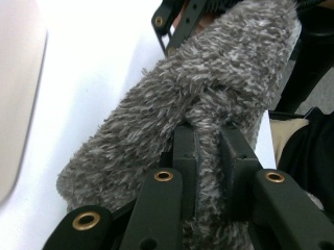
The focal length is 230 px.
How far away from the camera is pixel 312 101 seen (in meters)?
1.091

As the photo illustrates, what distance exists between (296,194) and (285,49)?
0.210 feet

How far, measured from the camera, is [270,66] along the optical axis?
9.4 cm

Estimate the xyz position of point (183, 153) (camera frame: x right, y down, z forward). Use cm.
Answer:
(0.6, 1.0, 8.0)

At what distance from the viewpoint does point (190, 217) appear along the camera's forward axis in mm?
78

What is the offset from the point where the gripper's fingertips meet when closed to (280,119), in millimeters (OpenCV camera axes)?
(210, -19, 328)

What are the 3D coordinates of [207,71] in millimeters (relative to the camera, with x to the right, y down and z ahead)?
(17, -23, 94)

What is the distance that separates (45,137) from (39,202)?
0.067m

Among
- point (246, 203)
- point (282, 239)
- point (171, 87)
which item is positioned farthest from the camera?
point (171, 87)

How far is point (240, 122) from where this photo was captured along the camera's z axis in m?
0.101

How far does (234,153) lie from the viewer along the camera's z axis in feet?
0.258

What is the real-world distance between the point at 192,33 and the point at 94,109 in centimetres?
15.6

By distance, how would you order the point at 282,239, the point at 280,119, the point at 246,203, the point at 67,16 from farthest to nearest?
the point at 280,119 > the point at 67,16 > the point at 246,203 > the point at 282,239

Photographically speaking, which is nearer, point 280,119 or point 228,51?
point 228,51

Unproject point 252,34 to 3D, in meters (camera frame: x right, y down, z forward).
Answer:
(0.037, -0.039, 0.095)

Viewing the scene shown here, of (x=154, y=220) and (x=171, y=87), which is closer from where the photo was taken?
(x=154, y=220)

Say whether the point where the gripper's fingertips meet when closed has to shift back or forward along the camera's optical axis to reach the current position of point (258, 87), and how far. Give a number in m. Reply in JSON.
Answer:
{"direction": "back", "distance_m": 0.019}

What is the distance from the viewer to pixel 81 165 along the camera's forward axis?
100 millimetres

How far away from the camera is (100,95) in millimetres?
275

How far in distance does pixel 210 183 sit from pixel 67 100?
9.10 inches

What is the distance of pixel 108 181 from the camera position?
9.9 cm

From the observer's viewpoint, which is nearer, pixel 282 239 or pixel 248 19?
pixel 282 239

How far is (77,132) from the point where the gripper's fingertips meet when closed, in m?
0.182

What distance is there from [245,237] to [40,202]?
0.205m

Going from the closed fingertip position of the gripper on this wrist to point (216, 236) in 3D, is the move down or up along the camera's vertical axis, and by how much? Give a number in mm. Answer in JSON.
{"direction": "down", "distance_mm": 34}

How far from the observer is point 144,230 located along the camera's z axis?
51mm

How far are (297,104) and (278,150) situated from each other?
22.1cm
